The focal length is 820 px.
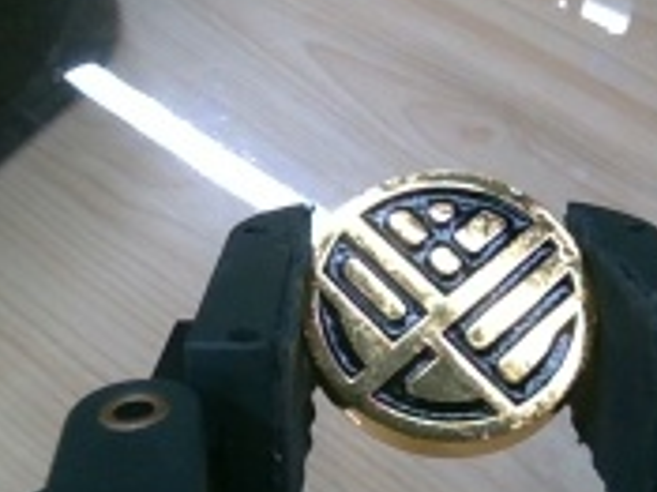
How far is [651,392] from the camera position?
7.3cm

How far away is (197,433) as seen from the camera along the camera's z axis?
6.5 cm

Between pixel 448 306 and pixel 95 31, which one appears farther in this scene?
pixel 95 31

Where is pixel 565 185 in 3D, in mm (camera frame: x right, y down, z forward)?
(68, -17, 230)

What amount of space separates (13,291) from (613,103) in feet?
0.594

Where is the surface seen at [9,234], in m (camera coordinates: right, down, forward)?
(-0.089, -0.003, 0.232)

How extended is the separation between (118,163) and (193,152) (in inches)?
0.87

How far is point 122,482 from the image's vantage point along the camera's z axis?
60 mm

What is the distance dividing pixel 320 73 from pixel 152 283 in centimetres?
8.4

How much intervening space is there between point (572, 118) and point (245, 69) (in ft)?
0.333

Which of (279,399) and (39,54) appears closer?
(279,399)

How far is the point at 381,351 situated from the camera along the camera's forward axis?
0.085 meters

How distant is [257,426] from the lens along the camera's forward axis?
0.236 ft

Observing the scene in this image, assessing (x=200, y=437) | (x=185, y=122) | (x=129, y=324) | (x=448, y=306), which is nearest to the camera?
(x=200, y=437)

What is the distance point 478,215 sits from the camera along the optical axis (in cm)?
9.2

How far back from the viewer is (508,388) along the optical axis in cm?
8.1

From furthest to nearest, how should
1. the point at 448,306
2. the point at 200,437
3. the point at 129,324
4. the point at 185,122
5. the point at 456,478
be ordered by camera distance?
the point at 185,122 > the point at 129,324 > the point at 456,478 > the point at 448,306 > the point at 200,437

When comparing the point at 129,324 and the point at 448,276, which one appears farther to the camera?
the point at 129,324

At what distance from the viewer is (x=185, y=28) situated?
0.265m

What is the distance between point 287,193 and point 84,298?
0.062 metres

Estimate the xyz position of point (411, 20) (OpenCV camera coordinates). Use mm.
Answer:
(27, -73, 262)

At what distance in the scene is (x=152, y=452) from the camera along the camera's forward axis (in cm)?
6.3

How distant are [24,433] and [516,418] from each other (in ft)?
0.522
